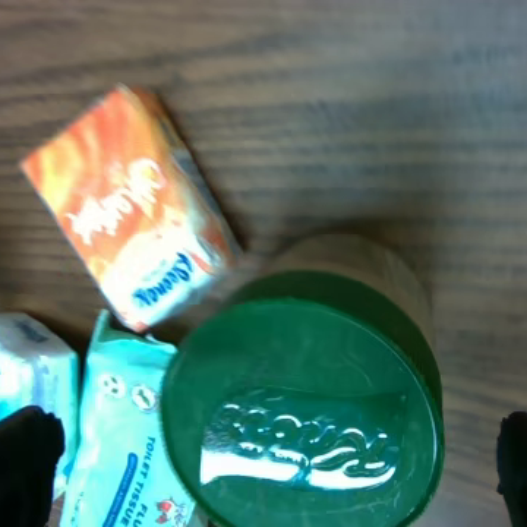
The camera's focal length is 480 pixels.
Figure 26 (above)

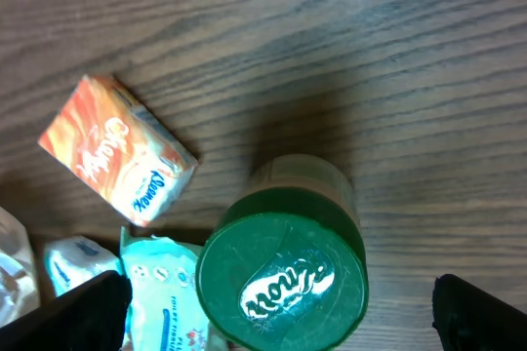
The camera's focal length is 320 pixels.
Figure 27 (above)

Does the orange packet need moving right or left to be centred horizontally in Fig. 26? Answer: right
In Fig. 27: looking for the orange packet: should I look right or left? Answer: left
